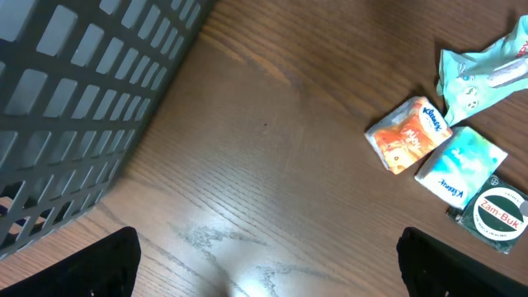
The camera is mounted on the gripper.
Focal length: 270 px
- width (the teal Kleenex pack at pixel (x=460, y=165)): 75 mm
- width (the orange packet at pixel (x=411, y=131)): 75 mm
